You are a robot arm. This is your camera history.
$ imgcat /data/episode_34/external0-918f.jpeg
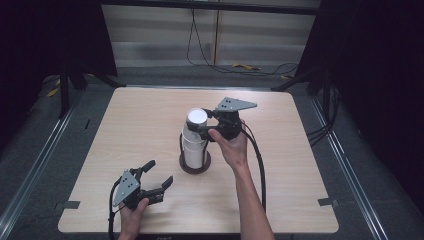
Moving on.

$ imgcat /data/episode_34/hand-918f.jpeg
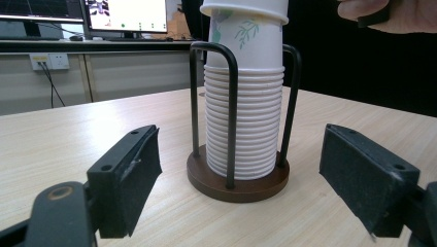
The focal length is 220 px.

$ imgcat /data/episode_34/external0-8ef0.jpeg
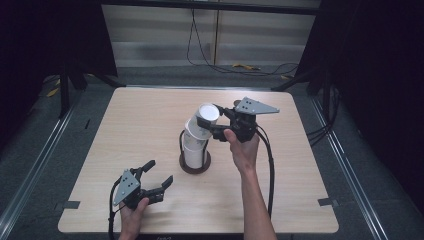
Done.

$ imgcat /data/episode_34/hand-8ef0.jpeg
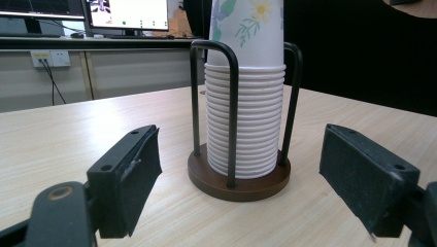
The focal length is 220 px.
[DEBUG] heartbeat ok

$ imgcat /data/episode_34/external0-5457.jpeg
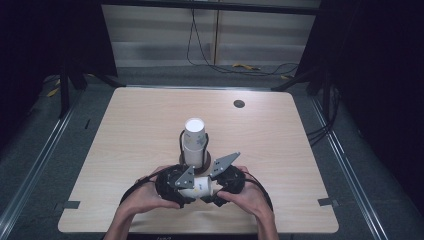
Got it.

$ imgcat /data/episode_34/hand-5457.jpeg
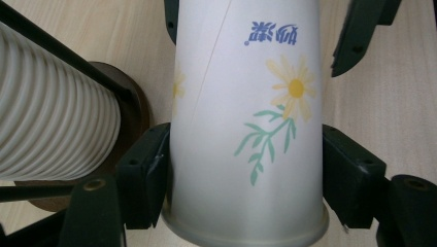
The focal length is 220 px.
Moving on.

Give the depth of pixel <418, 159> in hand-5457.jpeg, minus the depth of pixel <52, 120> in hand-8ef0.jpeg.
-24.0 centimetres
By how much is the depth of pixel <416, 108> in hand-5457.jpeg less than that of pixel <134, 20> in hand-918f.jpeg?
161.7 centimetres
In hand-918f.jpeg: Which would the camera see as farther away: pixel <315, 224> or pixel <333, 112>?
Pixel <333, 112>
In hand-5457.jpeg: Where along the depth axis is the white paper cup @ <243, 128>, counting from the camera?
About 5.6 centimetres
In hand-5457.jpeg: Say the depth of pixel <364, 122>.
About 13.2 centimetres
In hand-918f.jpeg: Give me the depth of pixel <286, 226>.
About 17.2 centimetres
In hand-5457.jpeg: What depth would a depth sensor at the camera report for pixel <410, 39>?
About 13.9 centimetres
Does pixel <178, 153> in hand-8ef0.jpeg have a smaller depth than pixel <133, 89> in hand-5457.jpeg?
No
